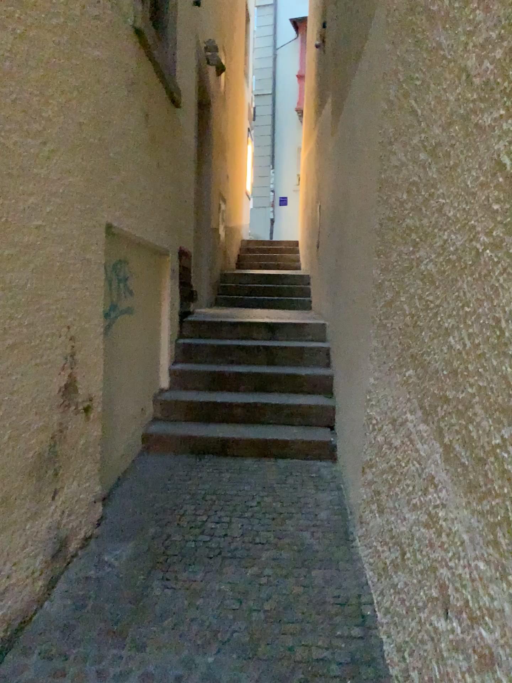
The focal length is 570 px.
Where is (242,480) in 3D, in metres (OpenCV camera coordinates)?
(-0.07, 0.88, 3.41)

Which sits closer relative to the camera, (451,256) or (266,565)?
(451,256)

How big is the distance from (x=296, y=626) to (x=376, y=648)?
29cm

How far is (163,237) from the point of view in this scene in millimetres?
4297

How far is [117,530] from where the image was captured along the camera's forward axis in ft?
8.97

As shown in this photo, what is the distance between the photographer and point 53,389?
2258 millimetres

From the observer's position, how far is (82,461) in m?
2.67

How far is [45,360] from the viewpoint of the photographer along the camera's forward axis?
7.11 feet

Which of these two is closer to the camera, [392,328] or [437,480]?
[437,480]

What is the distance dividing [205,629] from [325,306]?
3.06 m

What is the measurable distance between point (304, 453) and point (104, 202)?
215 cm

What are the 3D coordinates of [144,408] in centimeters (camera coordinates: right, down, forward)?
(-81, 54, 415)

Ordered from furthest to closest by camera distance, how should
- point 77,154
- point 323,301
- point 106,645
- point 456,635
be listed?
point 323,301 > point 77,154 > point 106,645 > point 456,635

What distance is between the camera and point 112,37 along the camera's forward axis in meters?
2.81

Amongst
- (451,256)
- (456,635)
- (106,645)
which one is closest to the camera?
(456,635)

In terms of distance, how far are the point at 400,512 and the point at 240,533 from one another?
47.8 inches

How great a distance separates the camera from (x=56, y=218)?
2.20 m

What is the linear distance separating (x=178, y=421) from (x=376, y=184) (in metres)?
2.40

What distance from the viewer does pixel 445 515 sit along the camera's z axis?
1.29 metres

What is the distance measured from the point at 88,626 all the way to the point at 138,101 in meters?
2.81

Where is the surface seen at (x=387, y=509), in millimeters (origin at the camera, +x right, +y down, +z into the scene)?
(458, 610, 1969)

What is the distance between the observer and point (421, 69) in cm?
171
